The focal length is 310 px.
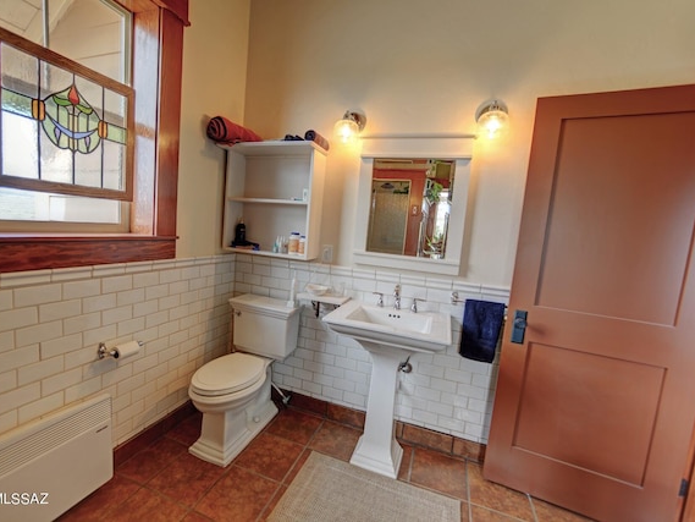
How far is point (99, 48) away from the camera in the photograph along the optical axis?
5.19ft

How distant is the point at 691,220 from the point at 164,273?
104 inches

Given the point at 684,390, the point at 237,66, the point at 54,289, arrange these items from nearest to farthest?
1. the point at 54,289
2. the point at 684,390
3. the point at 237,66

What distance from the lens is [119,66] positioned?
5.31 feet

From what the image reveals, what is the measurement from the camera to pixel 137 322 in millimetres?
1639

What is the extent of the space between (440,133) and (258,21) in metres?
1.56

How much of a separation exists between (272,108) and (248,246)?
1009 mm

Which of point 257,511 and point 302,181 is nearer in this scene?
point 257,511

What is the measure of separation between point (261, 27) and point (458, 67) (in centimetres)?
141

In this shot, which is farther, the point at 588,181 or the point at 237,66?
the point at 237,66

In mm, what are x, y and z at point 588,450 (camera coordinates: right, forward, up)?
(1236, 1657, -978)

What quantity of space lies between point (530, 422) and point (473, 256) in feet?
3.14

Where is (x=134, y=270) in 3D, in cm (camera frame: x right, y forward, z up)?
(-113, 159, -5)

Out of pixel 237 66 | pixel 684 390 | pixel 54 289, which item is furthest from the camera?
pixel 237 66

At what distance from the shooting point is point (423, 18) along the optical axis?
1.87 metres

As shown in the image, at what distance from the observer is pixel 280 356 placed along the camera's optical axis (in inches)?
82.2

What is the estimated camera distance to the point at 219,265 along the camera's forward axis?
7.22ft

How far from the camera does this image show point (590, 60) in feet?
5.40

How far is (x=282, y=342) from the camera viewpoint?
2.07 metres

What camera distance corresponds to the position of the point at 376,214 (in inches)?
80.1

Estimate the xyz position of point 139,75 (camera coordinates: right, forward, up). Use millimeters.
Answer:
(-1122, 1612, 999)

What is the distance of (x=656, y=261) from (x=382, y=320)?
134cm

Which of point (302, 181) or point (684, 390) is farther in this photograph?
point (302, 181)
